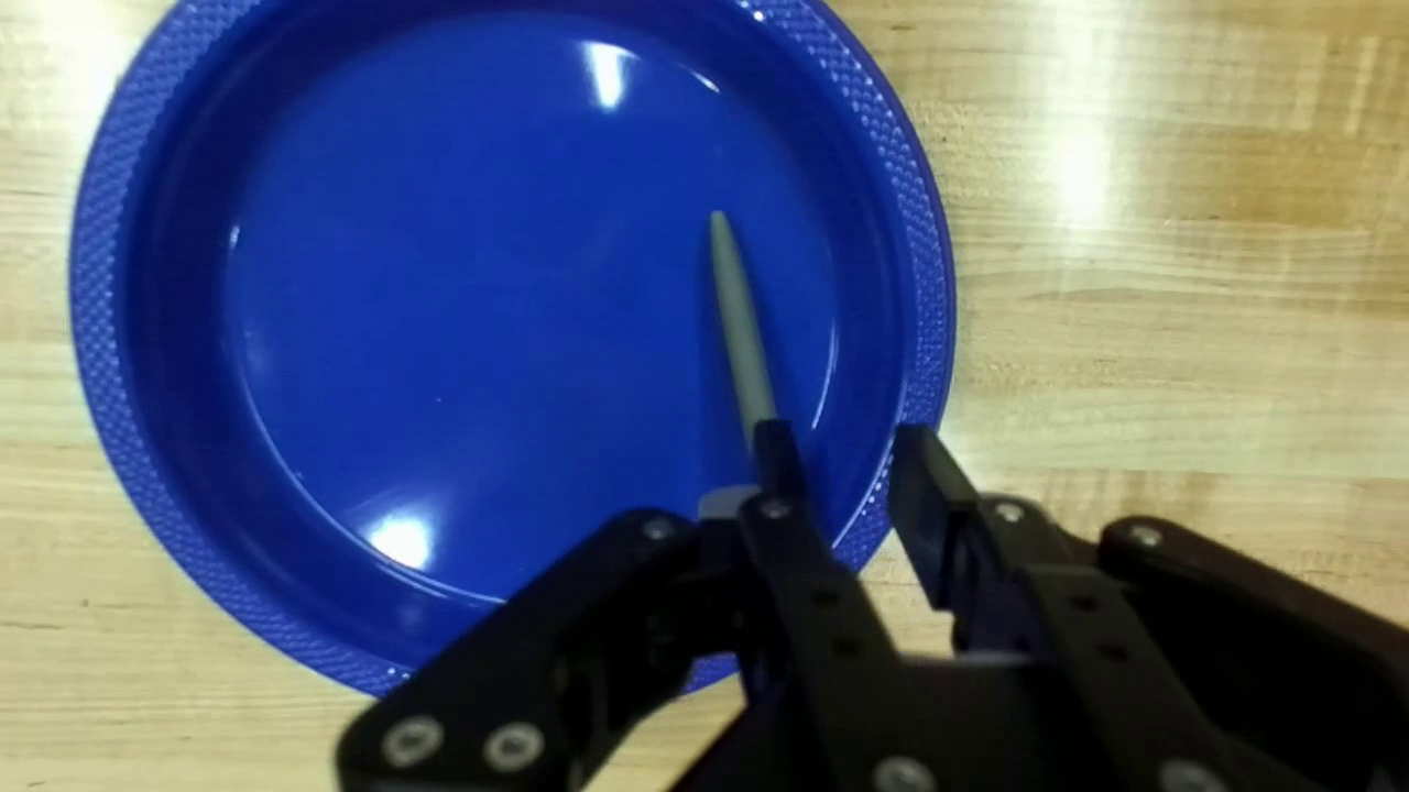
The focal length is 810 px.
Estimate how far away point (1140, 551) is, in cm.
11.9
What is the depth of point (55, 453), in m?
0.229
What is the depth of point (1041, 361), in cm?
24.7
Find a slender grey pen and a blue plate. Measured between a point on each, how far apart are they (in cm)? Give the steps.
Slender grey pen: pixel (731, 278), depth ≈ 22.4 cm
Blue plate: pixel (403, 364), depth ≈ 23.1 cm
Offset across the image ≈ 9.6 cm
Depth offset = 23.1 − 22.4 = 0.7 cm
Total distance = √(offset across the image² + depth offset²) = √(9.6² + 0.7²) = 9.6 cm
